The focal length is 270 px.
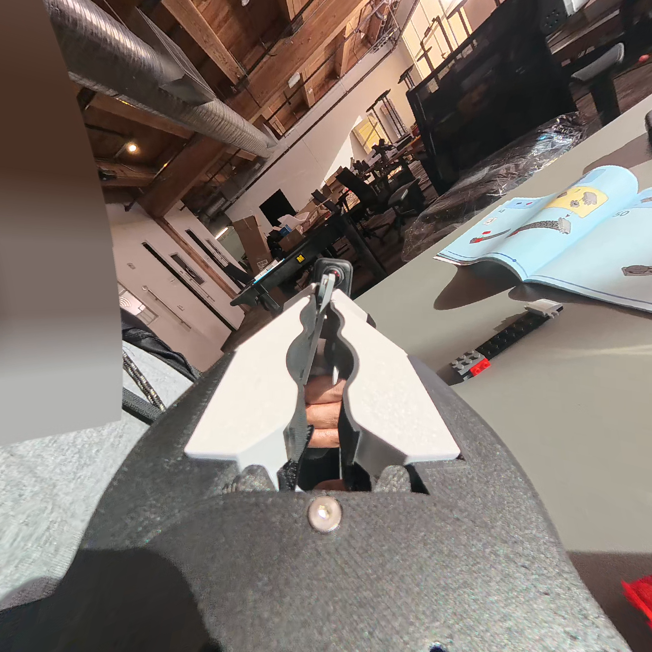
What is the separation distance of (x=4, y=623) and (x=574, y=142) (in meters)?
1.220

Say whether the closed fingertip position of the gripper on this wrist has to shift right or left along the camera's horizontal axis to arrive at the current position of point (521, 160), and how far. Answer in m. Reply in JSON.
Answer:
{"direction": "right", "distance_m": 0.547}

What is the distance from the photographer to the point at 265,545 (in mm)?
46

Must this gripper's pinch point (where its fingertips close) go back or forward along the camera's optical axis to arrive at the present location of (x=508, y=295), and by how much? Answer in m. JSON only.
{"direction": "forward", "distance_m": 0.116}

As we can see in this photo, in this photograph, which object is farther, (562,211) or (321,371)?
(562,211)

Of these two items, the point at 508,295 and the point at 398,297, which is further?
the point at 398,297

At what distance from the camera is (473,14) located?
4.764 metres

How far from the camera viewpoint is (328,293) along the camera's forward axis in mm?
149

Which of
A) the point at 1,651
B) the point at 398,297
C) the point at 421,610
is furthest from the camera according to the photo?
the point at 398,297

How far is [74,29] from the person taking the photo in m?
1.552

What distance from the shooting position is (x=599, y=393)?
16.3 cm

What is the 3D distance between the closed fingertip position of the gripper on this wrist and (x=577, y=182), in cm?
31.1

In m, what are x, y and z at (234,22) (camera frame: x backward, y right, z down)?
(-3.785, -1.262, -4.199)

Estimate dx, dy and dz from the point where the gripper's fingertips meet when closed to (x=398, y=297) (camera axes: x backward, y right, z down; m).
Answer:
(-0.266, 0.112, -0.028)

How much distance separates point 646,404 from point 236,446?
208 millimetres

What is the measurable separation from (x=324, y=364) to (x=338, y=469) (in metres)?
0.108

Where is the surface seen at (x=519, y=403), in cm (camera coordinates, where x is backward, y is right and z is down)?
(-18.8, 13.3, 5.4)

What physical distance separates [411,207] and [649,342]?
3855 millimetres

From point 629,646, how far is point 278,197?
4367 millimetres

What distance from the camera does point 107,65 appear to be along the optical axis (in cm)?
185.5

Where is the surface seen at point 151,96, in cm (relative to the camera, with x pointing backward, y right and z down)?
(-238.2, -152.2, -199.5)

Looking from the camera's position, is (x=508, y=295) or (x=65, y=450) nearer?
(x=65, y=450)

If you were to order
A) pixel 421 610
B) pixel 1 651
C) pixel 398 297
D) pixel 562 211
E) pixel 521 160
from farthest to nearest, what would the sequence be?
pixel 521 160 > pixel 398 297 > pixel 562 211 > pixel 1 651 > pixel 421 610

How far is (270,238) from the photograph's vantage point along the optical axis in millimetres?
2696

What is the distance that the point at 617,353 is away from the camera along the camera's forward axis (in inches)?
6.76

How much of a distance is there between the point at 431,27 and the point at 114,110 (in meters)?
5.116

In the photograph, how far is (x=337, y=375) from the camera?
197 mm
